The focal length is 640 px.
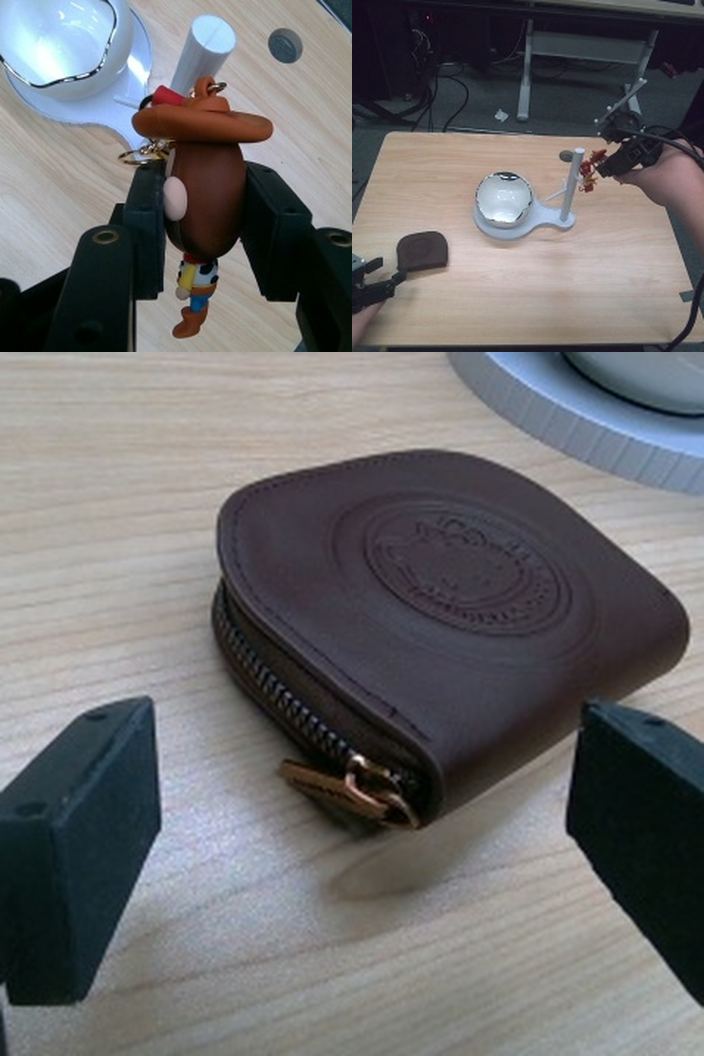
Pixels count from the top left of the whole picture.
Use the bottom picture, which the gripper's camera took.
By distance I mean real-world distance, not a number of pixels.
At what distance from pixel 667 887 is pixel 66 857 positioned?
0.070 m

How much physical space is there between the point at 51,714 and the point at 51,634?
0.076 feet

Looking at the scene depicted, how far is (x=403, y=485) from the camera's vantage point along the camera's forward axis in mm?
166

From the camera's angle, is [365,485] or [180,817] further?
[365,485]

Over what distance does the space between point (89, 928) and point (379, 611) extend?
8.3 cm

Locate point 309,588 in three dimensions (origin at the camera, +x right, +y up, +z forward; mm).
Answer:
(-9, 24, 130)

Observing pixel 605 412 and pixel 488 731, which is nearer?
pixel 488 731

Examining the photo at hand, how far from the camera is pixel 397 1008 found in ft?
0.373

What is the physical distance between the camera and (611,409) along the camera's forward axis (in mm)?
261

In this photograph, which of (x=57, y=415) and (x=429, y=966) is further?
(x=57, y=415)

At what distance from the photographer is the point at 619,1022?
123mm

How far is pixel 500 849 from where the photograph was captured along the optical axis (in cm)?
13.9

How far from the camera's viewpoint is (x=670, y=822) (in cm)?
7.9

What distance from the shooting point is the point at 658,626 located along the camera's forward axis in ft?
0.519

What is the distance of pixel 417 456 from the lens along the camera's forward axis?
0.586 feet

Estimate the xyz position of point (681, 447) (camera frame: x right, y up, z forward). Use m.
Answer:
(0.127, 0.099, 0.254)

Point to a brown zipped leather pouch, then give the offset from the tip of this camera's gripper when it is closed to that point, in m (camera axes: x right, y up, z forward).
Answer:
(446,609), offset (0.019, 0.028, 0.023)

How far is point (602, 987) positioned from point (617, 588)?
9.1 cm
